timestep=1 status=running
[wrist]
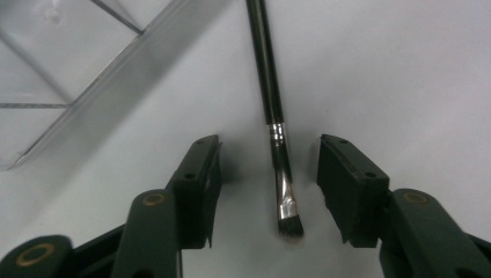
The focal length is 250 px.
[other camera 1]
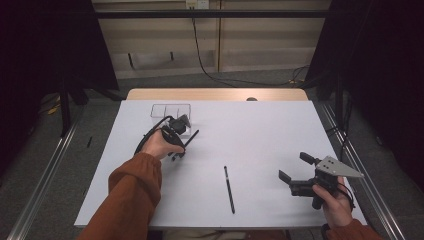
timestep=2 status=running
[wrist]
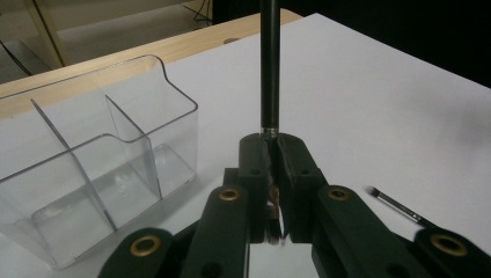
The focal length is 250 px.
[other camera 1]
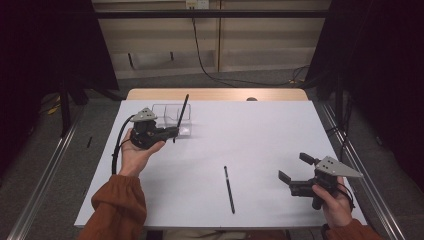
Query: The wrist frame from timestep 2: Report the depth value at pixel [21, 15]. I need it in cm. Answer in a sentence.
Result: Pixel [21, 15] is at a depth of 104.9 centimetres.
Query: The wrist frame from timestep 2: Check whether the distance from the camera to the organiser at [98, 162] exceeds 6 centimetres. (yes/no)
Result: Yes
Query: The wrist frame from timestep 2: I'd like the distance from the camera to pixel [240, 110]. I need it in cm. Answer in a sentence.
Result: Pixel [240, 110] lies at roughly 32.0 centimetres from the camera.
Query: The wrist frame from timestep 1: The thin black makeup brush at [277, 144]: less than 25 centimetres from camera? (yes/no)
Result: Yes
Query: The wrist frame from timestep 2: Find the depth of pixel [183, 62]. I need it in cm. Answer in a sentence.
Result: The depth of pixel [183, 62] is 37.5 centimetres.
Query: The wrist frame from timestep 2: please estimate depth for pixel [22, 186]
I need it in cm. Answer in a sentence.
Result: The depth at pixel [22, 186] is 11.6 centimetres.
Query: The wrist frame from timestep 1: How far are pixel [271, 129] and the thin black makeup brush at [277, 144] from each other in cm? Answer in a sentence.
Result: The distance from pixel [271, 129] to the thin black makeup brush at [277, 144] is 0.7 centimetres.
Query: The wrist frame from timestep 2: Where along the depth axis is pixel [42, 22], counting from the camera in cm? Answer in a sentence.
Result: The camera is separated from pixel [42, 22] by 111.7 centimetres.
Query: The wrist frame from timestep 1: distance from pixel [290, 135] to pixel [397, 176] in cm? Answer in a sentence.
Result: The vector from pixel [290, 135] to pixel [397, 176] has a length of 5.1 centimetres.
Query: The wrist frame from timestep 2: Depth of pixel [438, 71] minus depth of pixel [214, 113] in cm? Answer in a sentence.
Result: Behind pixel [214, 113], at a greater camera distance, sits pixel [438, 71], by 16.4 centimetres.
